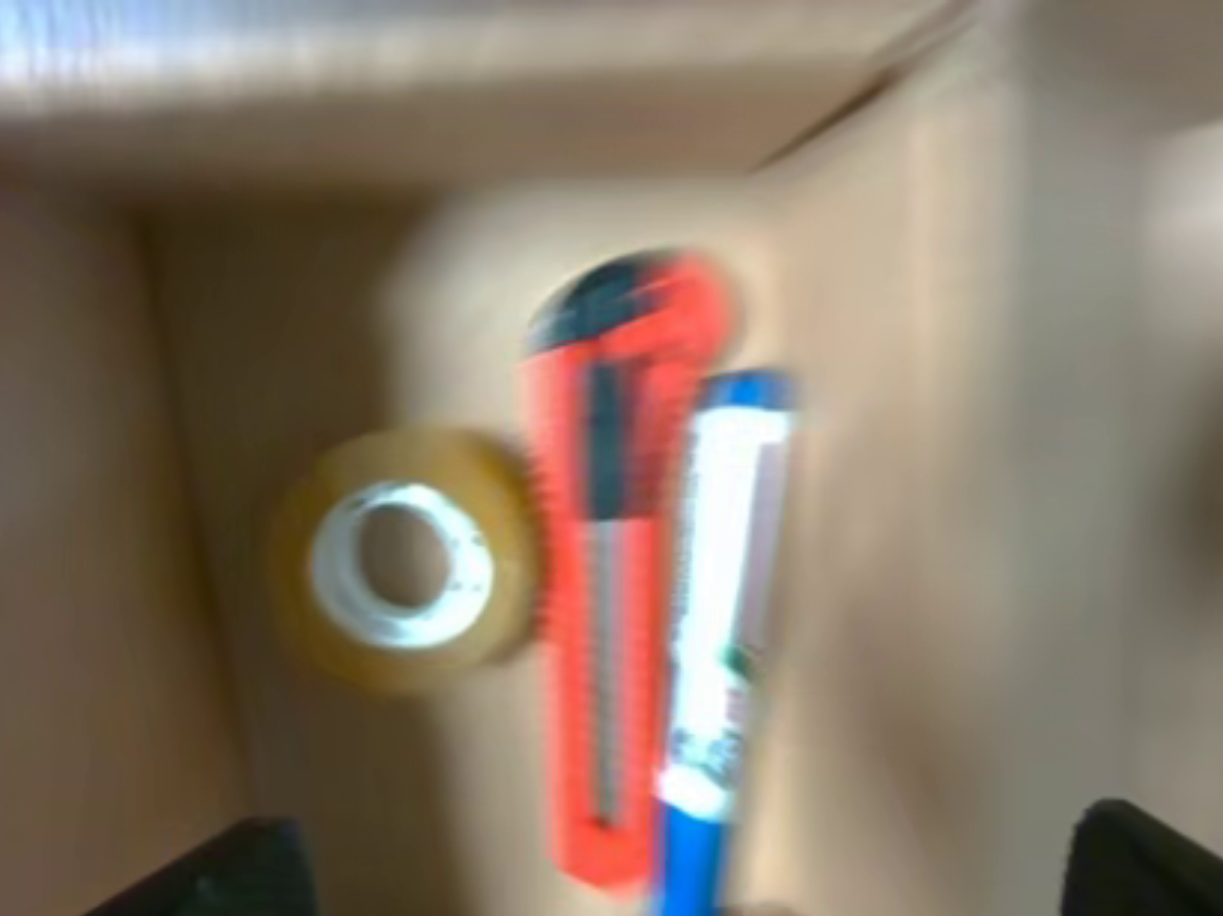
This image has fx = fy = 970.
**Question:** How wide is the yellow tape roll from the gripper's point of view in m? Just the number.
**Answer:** 0.059

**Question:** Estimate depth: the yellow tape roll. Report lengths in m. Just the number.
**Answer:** 0.223

